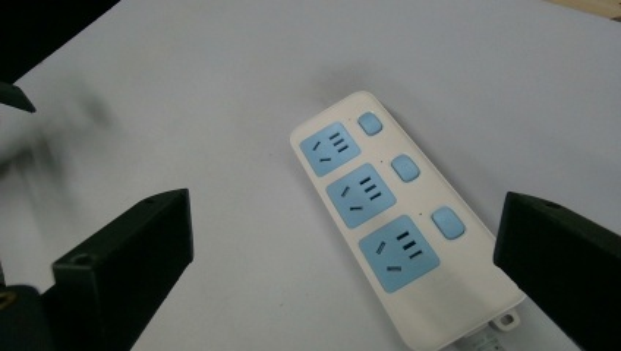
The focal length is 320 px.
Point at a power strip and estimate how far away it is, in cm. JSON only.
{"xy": [419, 239], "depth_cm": 17.7}
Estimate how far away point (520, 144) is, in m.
0.211
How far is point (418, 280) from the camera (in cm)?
16.9
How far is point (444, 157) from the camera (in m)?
0.223
